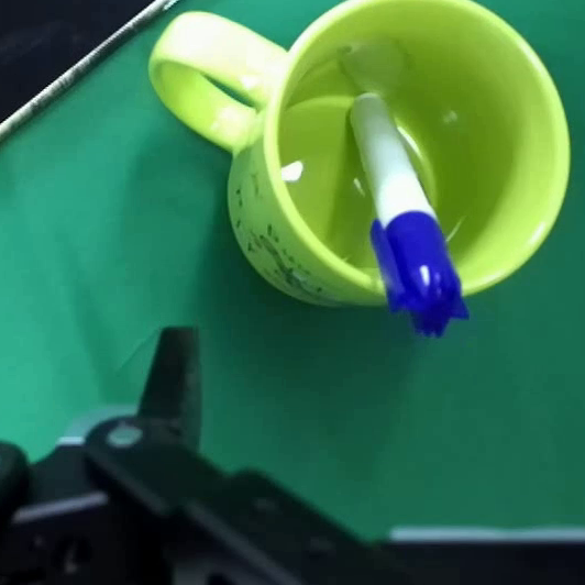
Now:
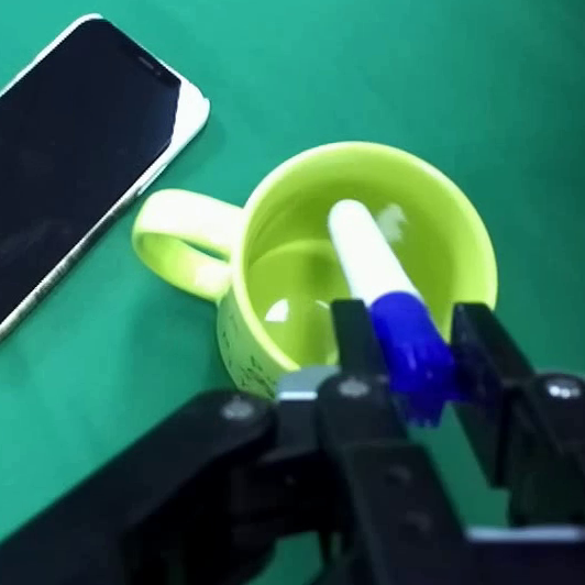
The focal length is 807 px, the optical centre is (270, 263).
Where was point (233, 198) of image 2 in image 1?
[273, 33]
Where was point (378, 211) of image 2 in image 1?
[439, 81]
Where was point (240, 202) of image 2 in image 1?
[283, 40]
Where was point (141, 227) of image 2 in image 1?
[161, 51]
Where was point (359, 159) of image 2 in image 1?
[433, 13]
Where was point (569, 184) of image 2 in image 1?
out of view
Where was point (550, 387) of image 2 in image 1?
on the gripper
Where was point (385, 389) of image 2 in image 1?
on the gripper
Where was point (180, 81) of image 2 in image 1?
out of view
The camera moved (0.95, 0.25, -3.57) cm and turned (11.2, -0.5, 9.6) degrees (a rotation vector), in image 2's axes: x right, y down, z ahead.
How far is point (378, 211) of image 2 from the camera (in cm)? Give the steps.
Same point in image 1: (439, 81)
Lens distortion: small
Corrected for the turn = (439, 81) rotated by (-11.2, 0.5, -9.6) degrees = (423, 216)
Disparity in x = 423 − 378 = 45 px
Pixels from centre = 423 − 270 = 153 px
Depth = (focal length × move right − pixels from centre × move ahead) / disparity = (807 × 0.95 − 153 × (-3.57)) / 45 = (766.65 − (-546.21)) / 45 = 1312.86 / 45 = 29.2 cm
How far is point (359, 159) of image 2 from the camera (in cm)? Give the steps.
Same point in image 1: (433, 13)
Lens distortion: small
Corrected for the turn = (433, 13) rotated by (-11.2, 0.5, -9.6) degrees = (404, 154)
Disparity in x = 404 − 359 = 45 px
Pixels from centre = 404 − 270 = 134 px
Depth = (focal length × move right − pixels from centre × move ahead) / disparity = (807 × 0.95 − 134 × (-3.57)) / 45 = (766.65 − (-478.38)) / 45 = 1245.03 / 45 = 27.7 cm
